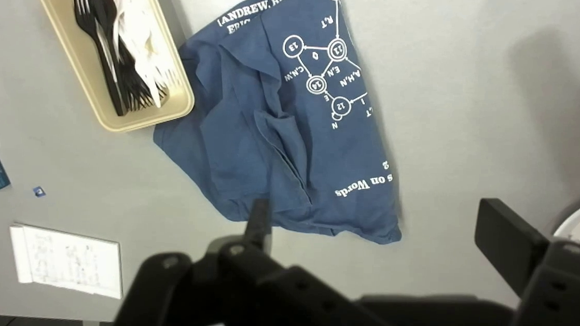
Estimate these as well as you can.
What's the distance to the blue t-shirt located at x=287, y=125 from the camera position? Answer: approximately 54.2 cm
What's the distance to pixel x=45, y=131 from the camera position? Answer: approximately 64.0 cm
What's the distance to pixel x=567, y=126 from the camera position? Answer: approximately 50.4 cm
What's the distance to pixel x=194, y=33 from the camera position? Answer: approximately 53.7 cm
What's the distance to pixel x=37, y=237 from the camera position? Answer: approximately 73.4 cm
What's the distance to pixel x=285, y=253 from the camera position? Answer: approximately 66.9 cm
Estimate how far from the lens pixel x=101, y=244 is. Answer: approximately 72.0 cm
